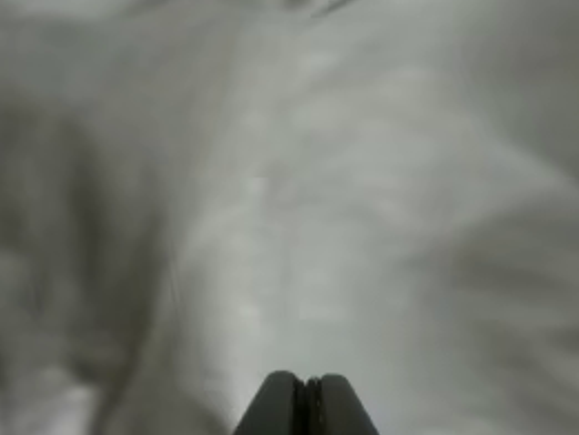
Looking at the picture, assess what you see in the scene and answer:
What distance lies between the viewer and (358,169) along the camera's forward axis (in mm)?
158

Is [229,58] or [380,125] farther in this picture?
[229,58]

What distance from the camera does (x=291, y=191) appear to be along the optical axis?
17.0 cm

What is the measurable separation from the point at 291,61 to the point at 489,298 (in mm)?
67

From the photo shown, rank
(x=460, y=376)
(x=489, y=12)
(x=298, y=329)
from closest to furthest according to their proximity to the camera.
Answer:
(x=489, y=12) → (x=460, y=376) → (x=298, y=329)

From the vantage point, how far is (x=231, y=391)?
0.640 feet

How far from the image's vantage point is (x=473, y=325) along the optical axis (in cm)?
15.1

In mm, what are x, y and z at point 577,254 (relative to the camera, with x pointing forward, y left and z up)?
(134, -54, -7)

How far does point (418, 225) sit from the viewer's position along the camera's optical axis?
152 millimetres

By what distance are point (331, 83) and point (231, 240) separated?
0.051 meters

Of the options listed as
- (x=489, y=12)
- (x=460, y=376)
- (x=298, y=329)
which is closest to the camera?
(x=489, y=12)

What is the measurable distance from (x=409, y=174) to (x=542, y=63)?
3.6cm

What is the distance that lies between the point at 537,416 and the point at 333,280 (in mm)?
52

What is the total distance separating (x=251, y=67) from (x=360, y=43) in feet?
0.101

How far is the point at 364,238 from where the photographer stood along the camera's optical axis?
0.529ft

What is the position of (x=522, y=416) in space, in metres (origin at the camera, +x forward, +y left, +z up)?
(0.149, -0.047, -0.040)

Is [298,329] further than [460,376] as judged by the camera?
Yes

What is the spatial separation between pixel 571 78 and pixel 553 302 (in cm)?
4.3

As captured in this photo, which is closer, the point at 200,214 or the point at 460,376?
the point at 460,376

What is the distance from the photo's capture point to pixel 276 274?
0.179 metres

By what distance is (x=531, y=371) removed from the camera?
14.6 centimetres

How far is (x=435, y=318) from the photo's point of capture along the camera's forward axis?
0.510 feet

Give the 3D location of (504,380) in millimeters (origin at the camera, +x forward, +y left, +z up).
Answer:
(150, -44, -33)
